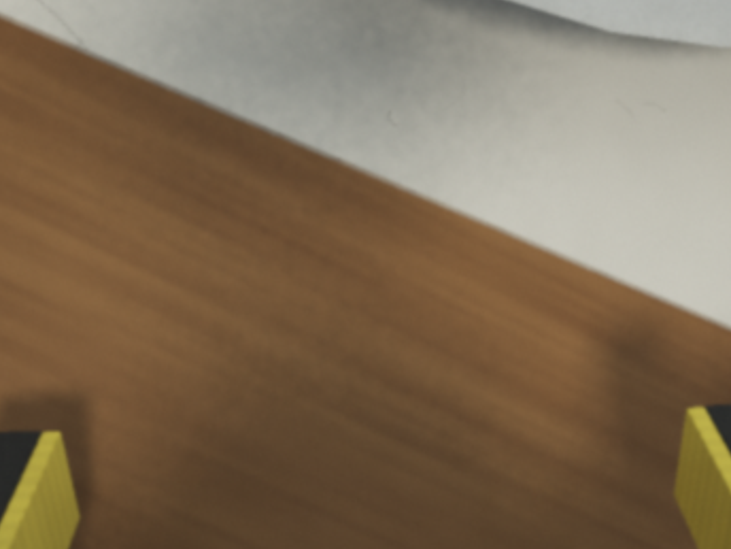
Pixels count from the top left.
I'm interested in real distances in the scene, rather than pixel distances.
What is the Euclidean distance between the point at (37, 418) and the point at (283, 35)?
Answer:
6.1 centimetres
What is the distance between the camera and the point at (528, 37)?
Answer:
14.4 centimetres
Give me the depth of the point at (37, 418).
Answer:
11.6 centimetres
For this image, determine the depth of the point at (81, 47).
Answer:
12.7 centimetres
